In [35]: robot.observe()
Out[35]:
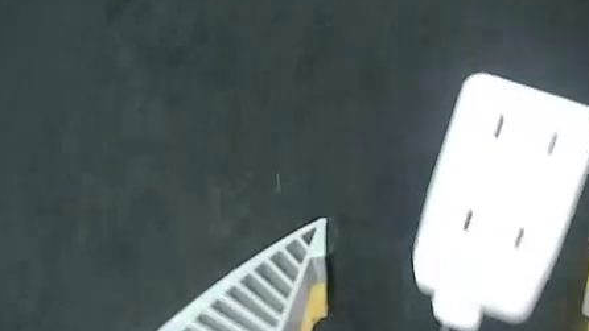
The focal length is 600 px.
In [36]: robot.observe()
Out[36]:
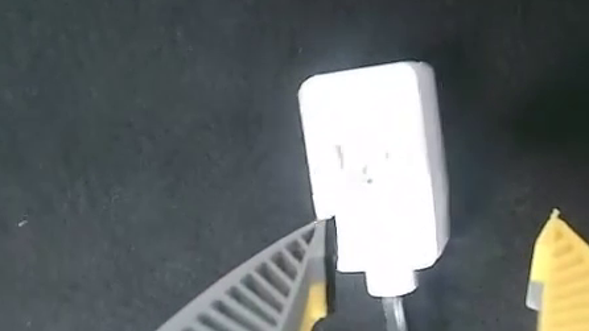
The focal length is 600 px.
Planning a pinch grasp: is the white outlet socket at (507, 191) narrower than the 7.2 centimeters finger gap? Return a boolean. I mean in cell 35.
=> True
